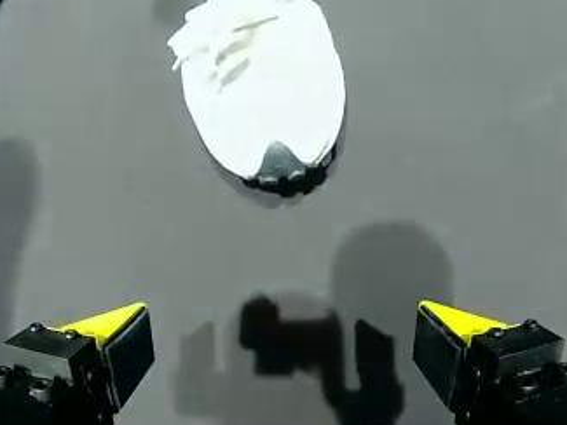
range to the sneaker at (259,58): 7.4 inches.
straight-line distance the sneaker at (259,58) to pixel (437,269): 6.4 inches.
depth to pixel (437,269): 8.4 inches.
